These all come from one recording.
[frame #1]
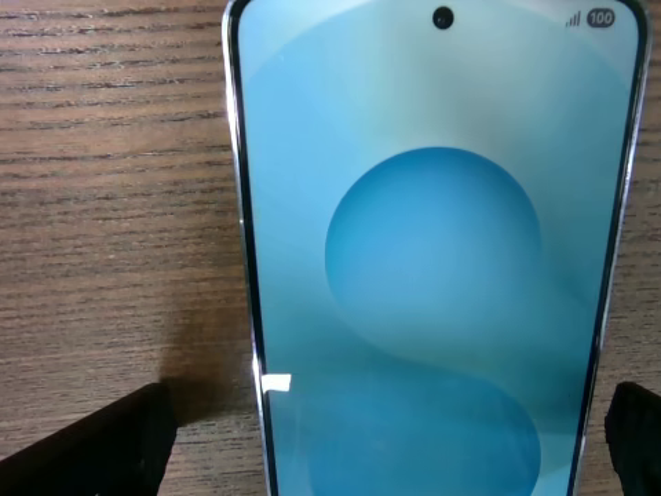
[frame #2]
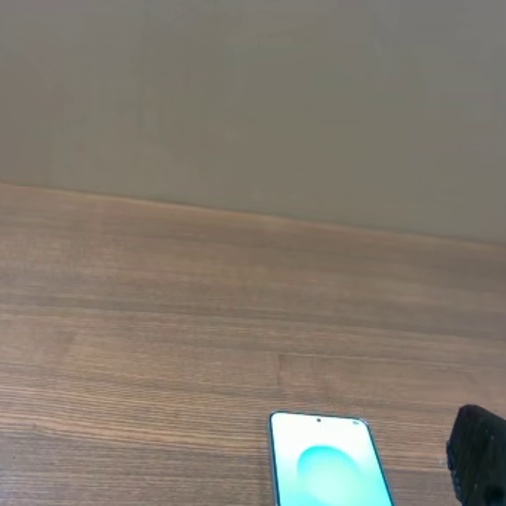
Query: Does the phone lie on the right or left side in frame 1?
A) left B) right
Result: B
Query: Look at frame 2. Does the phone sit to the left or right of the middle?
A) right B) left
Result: A
